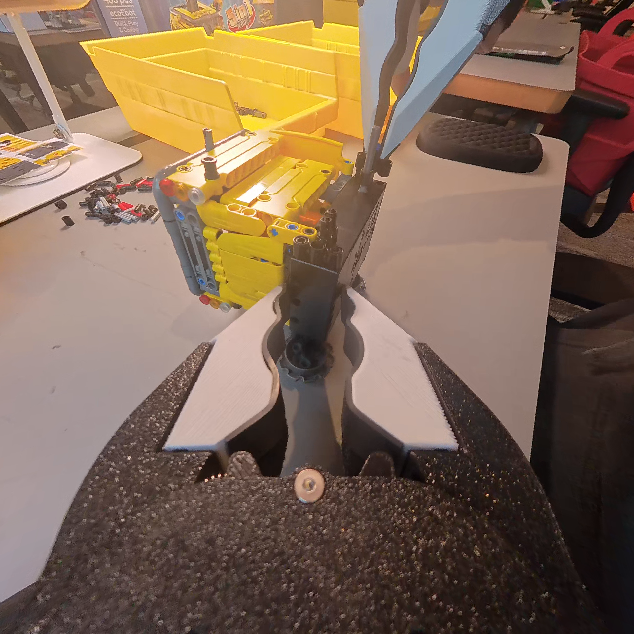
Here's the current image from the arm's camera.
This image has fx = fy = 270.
**Question:** How far is the dark gear wheel located at <303, 363> from me, looking through this camera?
**Answer:** Its depth is about 15.4 centimeters.

**Question:** Depth estimate for point <496, 368>, please.
**Answer:** The camera is 20.0 centimeters from point <496, 368>.

**Question:** Could you estimate how far point <391, 397> is from the camera?
**Answer:** Point <391, 397> sits about 7.5 centimeters away.

**Question:** From the camera's point of view, is point <608, 68> or the grey table located at <86, 325> farther away?
**Answer:** Point <608, 68>, it's more distant.

**Question:** Guess how far the thin grey axle located at <371, 154> is from the lens.
**Answer:** Depth: 15.9 centimeters.

